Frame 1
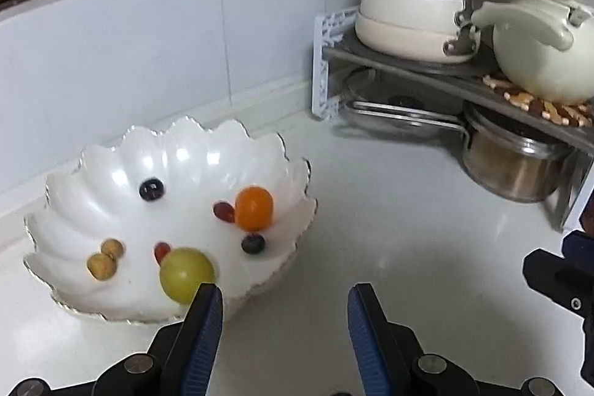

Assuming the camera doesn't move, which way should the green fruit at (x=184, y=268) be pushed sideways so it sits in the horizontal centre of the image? Right
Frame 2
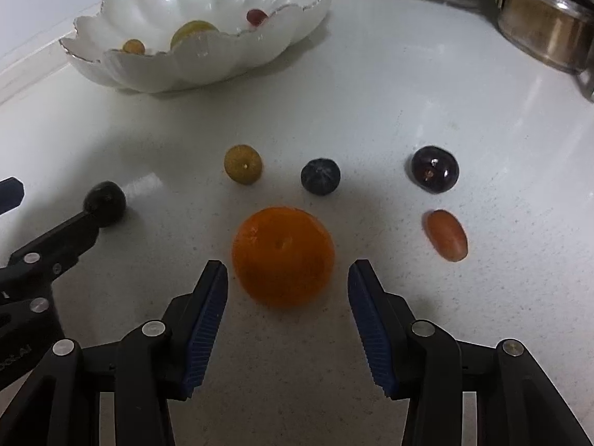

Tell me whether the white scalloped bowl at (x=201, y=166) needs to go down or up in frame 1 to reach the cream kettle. Up
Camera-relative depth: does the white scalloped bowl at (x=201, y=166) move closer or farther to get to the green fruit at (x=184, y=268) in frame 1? Closer
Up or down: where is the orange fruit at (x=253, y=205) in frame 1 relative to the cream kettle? Down
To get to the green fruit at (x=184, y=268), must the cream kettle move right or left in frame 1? Left
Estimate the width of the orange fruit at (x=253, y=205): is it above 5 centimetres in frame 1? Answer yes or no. No
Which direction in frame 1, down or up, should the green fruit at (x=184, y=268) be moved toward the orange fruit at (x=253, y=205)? Up
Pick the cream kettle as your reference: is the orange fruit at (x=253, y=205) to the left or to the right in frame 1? Left
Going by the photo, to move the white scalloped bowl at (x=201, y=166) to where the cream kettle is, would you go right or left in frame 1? Right
